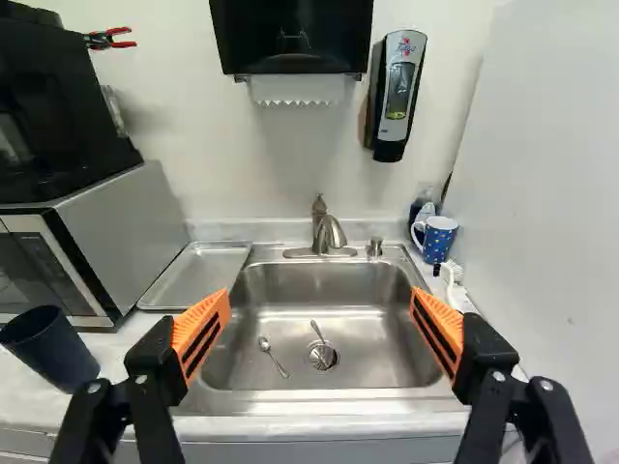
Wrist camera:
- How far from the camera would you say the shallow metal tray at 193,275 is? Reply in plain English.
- Estimated at 68.5 cm.
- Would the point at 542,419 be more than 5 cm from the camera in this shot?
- yes
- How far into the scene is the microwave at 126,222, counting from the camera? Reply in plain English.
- 51.4 cm, roughly.
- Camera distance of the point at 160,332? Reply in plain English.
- 12.0 cm, roughly.
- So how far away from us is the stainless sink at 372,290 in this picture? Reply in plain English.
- That's 75.5 cm.
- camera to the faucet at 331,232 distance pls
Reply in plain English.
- Estimated at 53.0 cm.
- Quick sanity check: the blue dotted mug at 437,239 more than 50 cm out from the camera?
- yes
